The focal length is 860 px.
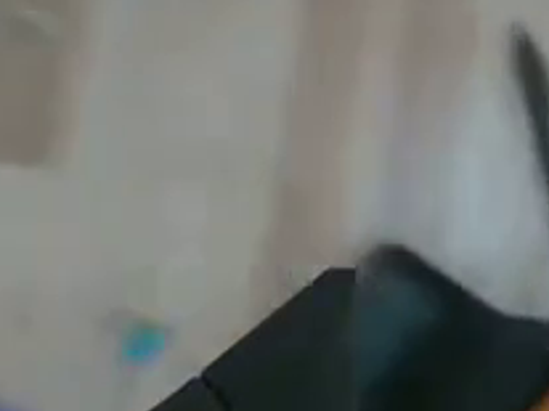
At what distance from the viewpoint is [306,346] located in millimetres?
83

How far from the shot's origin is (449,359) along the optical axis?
37.2 cm

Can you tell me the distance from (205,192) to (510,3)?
16.5 cm

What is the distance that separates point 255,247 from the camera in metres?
0.374

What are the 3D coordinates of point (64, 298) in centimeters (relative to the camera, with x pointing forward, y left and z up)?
(36.8, 8.4, -3.7)

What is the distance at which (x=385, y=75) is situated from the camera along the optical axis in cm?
38.3

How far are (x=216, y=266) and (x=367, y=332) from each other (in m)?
0.070

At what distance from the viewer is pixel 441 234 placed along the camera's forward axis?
0.379 meters

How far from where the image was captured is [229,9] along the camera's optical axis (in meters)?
0.380

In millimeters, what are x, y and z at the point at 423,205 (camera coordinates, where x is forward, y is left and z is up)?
(380, -67, 0)

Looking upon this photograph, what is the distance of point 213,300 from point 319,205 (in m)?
0.060

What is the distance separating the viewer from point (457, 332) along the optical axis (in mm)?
374

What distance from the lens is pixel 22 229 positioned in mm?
368

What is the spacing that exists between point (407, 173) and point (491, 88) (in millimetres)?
57

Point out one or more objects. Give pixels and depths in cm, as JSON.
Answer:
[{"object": "organizer", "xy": [454, 375], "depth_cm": 37.2}]
